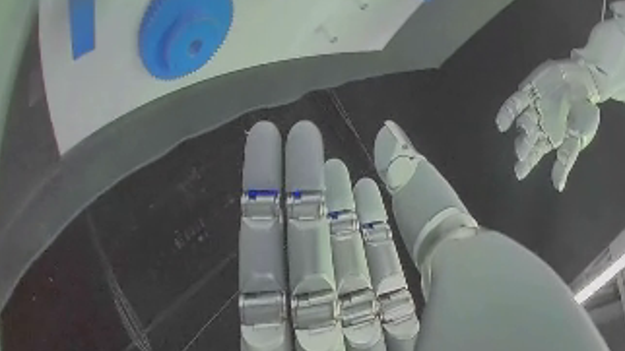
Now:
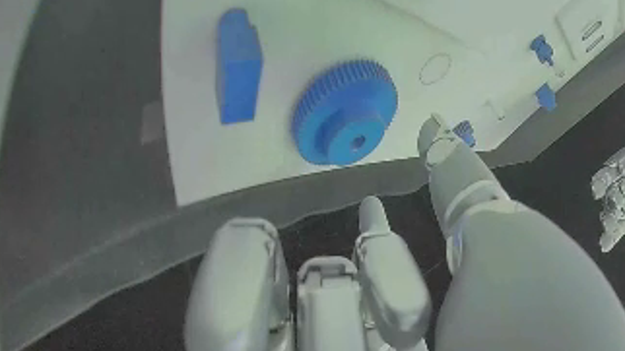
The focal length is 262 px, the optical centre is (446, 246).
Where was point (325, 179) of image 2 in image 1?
[185, 96]
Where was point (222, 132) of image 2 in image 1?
[81, 72]
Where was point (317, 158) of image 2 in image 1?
[163, 72]
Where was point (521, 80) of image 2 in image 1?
out of view
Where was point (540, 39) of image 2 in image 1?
out of view
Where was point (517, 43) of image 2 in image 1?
out of view
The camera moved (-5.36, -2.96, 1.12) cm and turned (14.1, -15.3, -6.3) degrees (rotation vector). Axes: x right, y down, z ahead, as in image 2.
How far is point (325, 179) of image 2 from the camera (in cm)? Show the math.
In image 1: (185, 96)
Lens distortion: too large to triangulate
Depth by eye ≈ 19.0 cm
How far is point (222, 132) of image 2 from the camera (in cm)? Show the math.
In image 1: (81, 72)
Lens distortion: too large to triangulate
Depth by eye ≈ 9.0 cm
